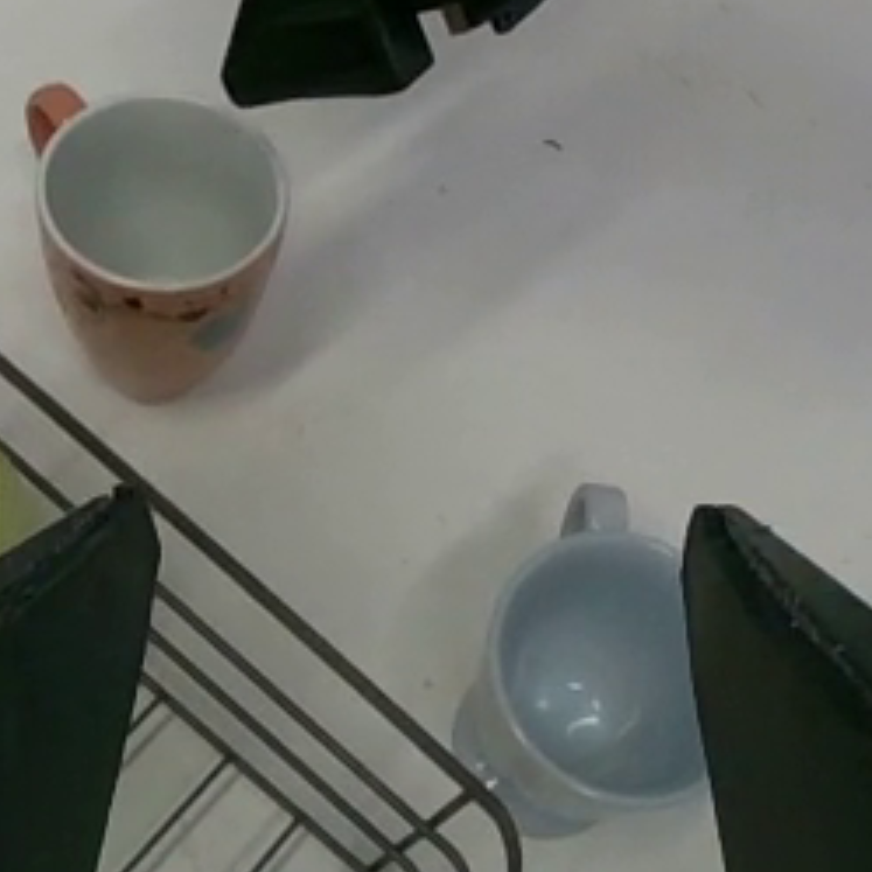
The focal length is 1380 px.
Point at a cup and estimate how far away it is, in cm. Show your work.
Location: (159, 190)
Opposite edges: (155, 99), (155, 400)
Apparent size = 400 − 99 = 301 px
Real size ≈ 11.2 cm
Depth = focal length × real size ÷ apparent size = 1380 × 11.2 ÷ 301 = 51.3 cm
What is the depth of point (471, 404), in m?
0.557
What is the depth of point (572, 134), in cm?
64.0
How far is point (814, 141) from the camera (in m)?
0.674
